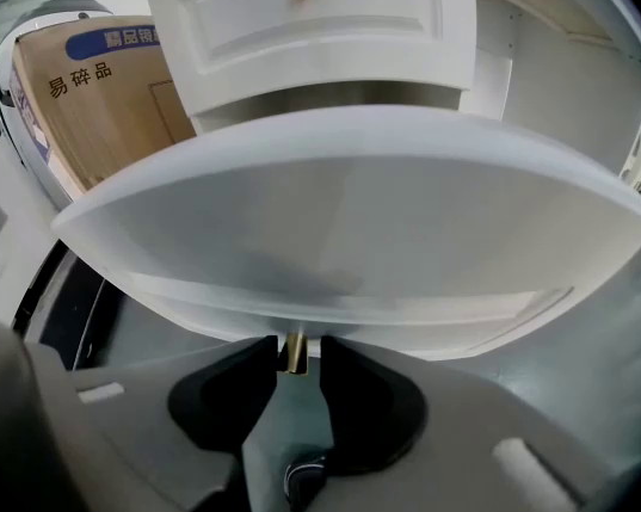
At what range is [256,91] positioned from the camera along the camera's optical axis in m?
0.161

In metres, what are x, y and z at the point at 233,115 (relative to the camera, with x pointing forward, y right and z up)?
(0.223, -0.136, 0.227)

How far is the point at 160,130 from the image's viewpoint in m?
0.299

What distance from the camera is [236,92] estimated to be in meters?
0.160

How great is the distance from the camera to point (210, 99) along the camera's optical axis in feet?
0.535

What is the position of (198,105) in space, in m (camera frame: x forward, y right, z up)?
(0.167, -0.162, 0.205)

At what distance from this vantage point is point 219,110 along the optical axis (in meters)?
0.199

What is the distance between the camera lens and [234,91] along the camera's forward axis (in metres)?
0.158

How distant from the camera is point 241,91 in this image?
15.9cm

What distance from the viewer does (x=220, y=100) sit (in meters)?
0.166

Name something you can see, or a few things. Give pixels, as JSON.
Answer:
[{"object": "small brass knob", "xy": [293, 357]}]
